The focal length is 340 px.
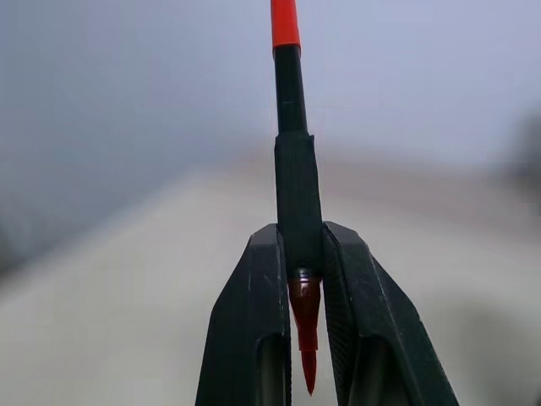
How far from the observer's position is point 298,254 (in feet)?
0.30

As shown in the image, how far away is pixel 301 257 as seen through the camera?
0.09 metres

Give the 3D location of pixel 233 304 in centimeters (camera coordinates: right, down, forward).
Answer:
(-0.7, 2.0, 6.5)

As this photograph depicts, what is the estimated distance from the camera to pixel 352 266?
0.238 feet

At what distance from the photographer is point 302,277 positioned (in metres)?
0.09

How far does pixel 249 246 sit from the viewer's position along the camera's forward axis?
8.5cm

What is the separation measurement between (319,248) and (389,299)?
2.8 centimetres

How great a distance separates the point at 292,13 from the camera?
0.377 ft

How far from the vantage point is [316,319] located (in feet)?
0.30

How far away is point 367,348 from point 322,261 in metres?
0.03

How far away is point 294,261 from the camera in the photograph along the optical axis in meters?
0.09

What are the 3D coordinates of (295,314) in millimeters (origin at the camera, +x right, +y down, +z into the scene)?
(7, 30, 90)

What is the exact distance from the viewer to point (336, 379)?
0.07 metres

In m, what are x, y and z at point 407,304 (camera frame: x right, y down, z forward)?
(0.027, 0.020, 0.066)
